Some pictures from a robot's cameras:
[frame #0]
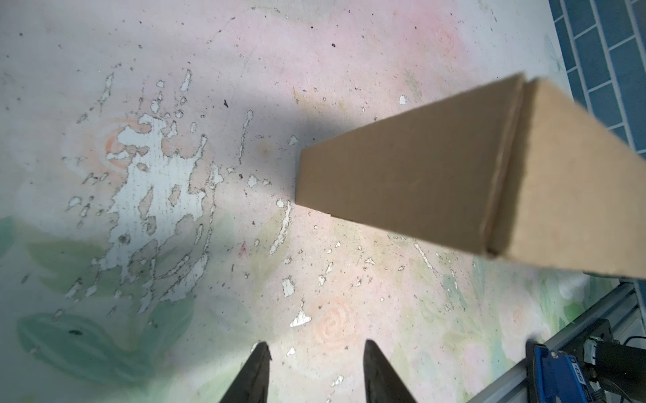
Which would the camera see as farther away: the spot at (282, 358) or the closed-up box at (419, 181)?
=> spot at (282, 358)
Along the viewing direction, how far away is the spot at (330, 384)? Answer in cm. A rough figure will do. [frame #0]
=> 16
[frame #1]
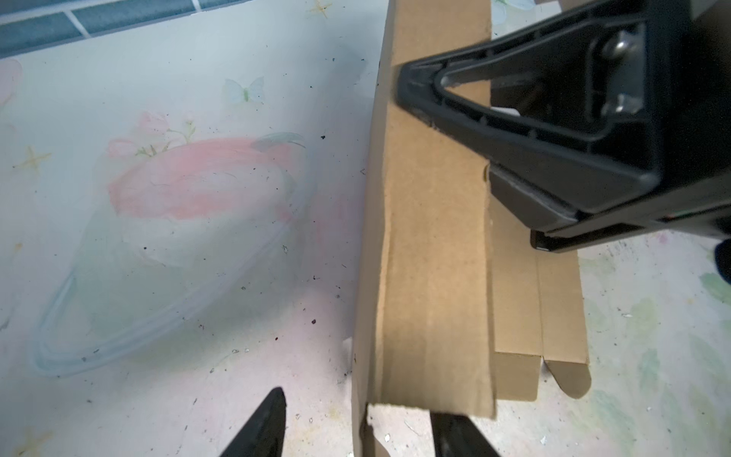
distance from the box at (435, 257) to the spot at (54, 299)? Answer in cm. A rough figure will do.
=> 30
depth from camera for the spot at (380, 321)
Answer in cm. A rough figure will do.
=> 8
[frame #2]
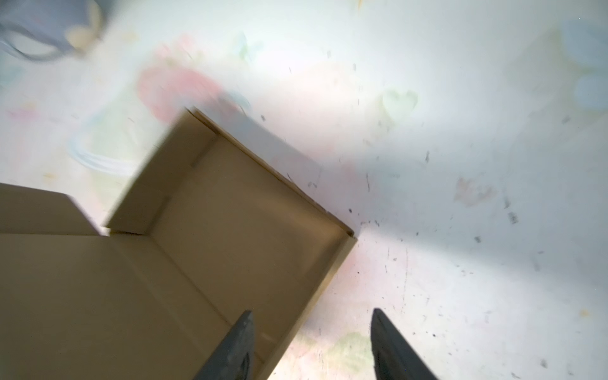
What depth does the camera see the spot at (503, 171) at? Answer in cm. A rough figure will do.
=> 19
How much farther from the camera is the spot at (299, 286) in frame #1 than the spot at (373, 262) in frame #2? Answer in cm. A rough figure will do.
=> 4
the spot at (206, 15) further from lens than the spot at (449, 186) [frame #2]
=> Yes
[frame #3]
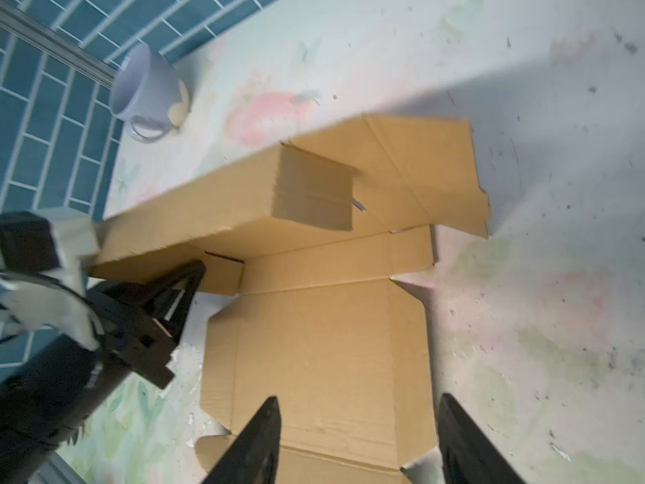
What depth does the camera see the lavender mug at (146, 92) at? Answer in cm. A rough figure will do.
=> 46
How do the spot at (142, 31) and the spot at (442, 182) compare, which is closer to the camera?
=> spot at (442, 182)
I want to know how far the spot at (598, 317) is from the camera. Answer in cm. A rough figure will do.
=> 15
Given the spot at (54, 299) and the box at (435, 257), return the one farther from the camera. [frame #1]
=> spot at (54, 299)
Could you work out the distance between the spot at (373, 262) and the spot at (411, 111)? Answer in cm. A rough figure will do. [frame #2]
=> 14
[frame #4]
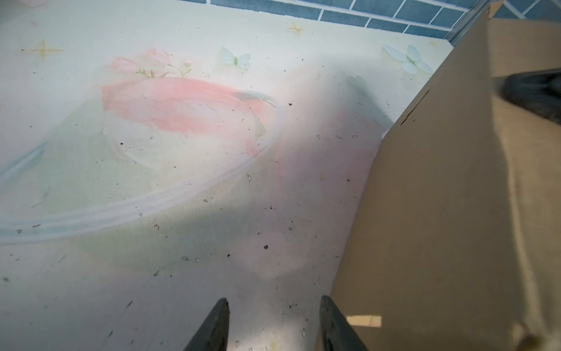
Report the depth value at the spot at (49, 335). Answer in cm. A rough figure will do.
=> 12
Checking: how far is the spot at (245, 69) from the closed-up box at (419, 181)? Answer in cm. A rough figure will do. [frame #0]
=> 17
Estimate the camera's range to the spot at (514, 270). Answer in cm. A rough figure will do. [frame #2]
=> 17
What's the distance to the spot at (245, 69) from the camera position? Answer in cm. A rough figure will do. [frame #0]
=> 19
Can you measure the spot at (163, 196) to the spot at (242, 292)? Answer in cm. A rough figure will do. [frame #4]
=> 10
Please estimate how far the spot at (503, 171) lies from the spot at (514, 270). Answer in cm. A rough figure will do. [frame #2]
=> 8
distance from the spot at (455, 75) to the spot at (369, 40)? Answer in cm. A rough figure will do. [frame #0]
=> 14
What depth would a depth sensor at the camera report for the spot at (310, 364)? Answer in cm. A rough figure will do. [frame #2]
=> 19
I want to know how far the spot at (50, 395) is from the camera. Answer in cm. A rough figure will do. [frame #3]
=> 20
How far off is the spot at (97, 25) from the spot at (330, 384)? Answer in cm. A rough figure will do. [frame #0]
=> 28
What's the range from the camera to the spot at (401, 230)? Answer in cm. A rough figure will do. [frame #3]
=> 24
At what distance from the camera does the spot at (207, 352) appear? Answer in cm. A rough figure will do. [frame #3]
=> 35
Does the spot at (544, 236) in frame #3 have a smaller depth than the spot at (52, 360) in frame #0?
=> No
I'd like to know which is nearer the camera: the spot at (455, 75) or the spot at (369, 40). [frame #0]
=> spot at (369, 40)
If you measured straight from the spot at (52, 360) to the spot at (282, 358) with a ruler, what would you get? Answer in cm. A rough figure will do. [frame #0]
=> 12
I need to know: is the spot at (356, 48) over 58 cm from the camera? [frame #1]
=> No
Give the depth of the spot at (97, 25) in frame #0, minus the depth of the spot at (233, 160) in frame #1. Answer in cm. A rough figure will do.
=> -11
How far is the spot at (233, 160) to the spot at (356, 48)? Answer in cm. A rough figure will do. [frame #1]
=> 20
